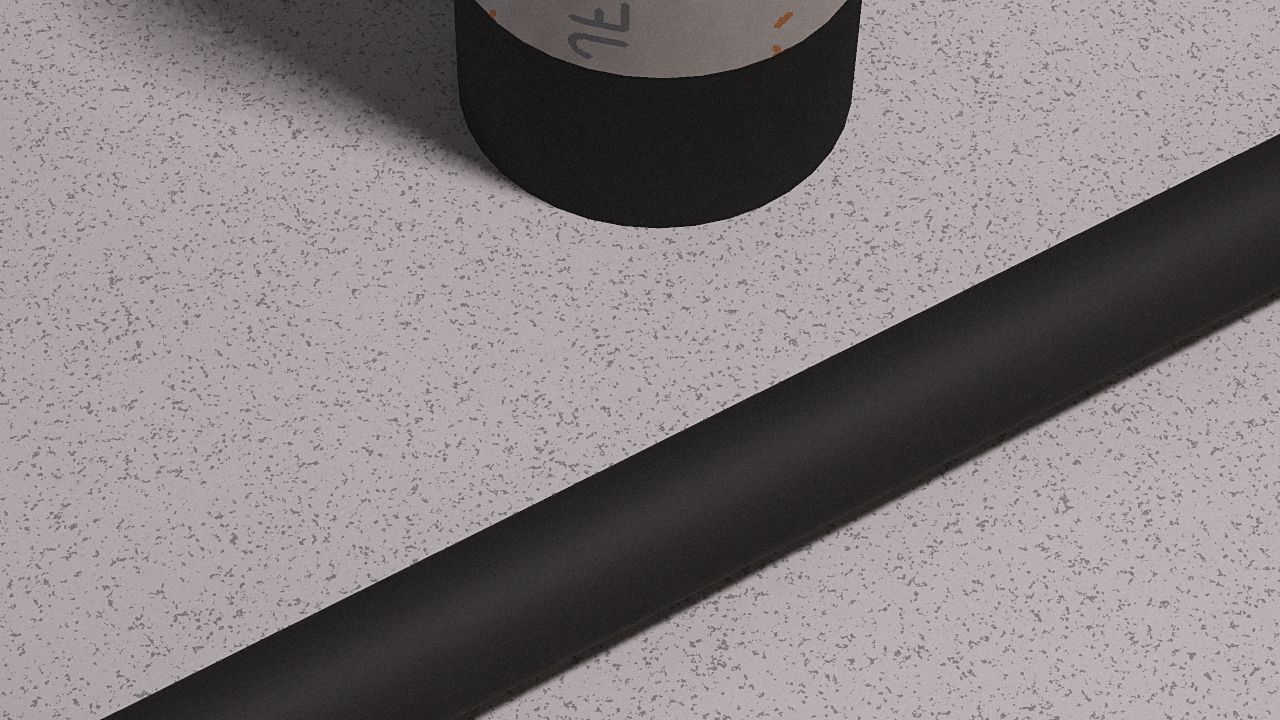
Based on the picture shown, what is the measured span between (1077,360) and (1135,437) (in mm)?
22

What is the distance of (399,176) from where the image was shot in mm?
536

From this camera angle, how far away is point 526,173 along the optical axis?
530mm

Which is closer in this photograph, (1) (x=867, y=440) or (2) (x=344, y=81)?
(1) (x=867, y=440)

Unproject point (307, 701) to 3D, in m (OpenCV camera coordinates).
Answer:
(-0.051, 0.052, 0.437)

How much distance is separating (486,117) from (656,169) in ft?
0.12

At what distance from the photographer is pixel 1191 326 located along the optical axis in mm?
500

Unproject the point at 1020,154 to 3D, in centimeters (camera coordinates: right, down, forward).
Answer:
(7.2, -3.9, 54.1)

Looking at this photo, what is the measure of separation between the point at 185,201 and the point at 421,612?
0.395 feet

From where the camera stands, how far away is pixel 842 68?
52.6 centimetres

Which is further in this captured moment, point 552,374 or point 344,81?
point 344,81

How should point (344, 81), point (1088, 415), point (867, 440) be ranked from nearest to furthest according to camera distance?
point (867, 440)
point (1088, 415)
point (344, 81)

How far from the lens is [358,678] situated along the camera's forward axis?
1.444ft

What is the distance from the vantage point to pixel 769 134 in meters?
0.52

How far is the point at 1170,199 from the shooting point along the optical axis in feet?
1.65

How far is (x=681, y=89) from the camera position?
500 mm

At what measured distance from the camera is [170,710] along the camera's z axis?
43.5 cm

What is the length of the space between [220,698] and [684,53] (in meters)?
0.14

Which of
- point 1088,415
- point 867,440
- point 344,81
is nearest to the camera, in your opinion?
point 867,440

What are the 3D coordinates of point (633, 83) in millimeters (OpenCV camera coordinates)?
(-1, -48, 499)

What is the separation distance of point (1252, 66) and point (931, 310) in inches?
4.28

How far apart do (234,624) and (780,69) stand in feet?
0.45
